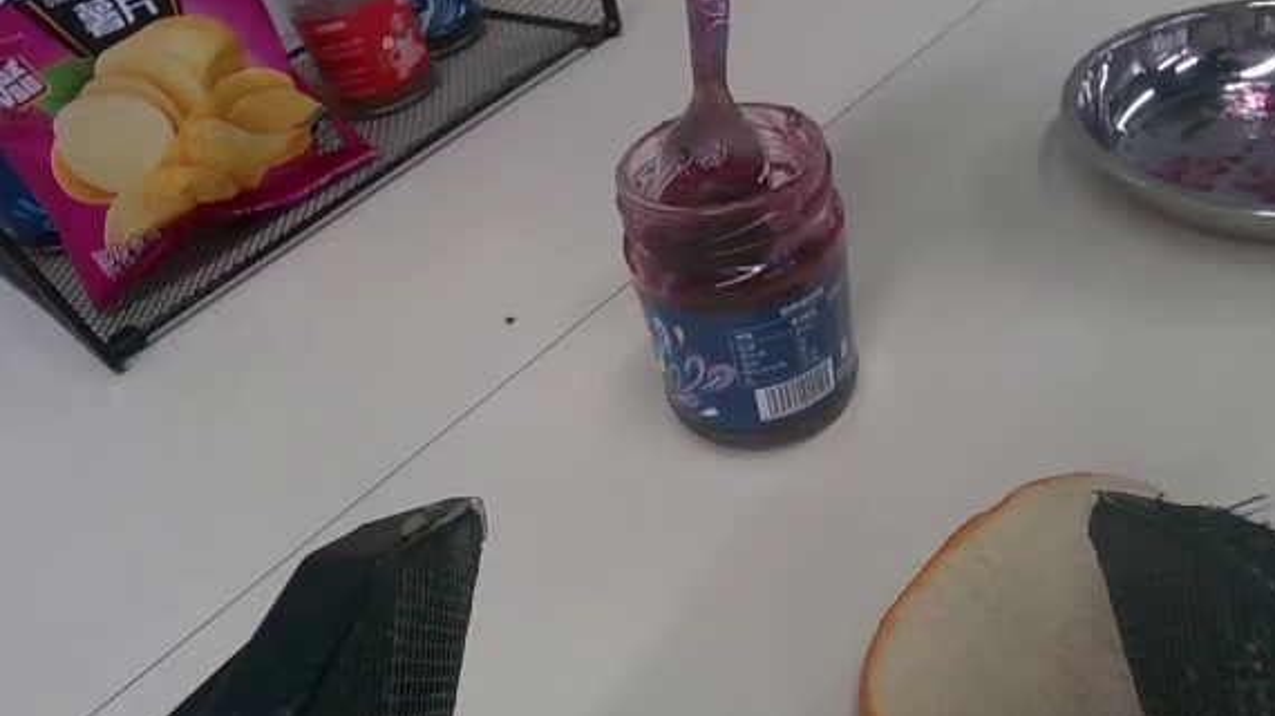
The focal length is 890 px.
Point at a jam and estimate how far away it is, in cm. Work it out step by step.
Position in the image: (743, 280)
Edges: (643, 302), (843, 255)
Apparent size = √((843 - 643)² + (302 - 255)²) = 205 px
True size ≈ 5.3 cm
Depth = focal length × true size / apparent size = 890 × 5.3 / 205 = 23.0 cm
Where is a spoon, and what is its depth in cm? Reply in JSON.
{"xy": [712, 162], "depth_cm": 21.2}
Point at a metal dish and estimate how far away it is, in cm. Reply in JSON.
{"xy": [1260, 117], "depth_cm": 31.1}
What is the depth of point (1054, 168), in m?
0.33
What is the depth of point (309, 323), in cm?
35.1
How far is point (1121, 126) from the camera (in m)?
0.32
